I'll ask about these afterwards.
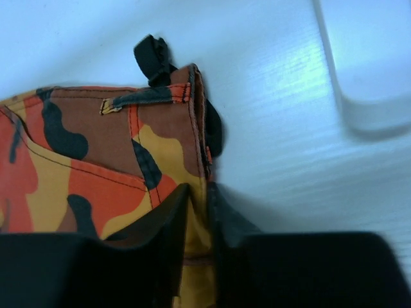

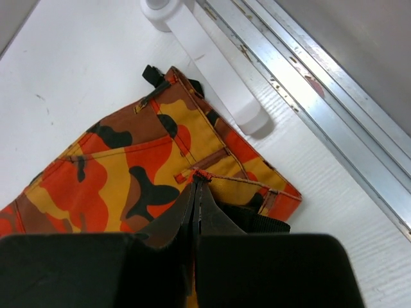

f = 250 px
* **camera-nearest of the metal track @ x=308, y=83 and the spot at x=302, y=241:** the spot at x=302, y=241
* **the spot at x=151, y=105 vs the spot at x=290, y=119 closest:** the spot at x=290, y=119
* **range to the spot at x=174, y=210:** 10.1cm
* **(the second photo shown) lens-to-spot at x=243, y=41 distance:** 27.1cm
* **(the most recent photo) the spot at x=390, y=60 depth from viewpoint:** 18.5cm
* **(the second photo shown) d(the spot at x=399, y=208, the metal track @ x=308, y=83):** 13.8cm
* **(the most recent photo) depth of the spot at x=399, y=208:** 21.8cm
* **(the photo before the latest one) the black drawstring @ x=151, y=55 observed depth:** 14.9cm
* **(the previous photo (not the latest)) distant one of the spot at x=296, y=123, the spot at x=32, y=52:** the spot at x=32, y=52
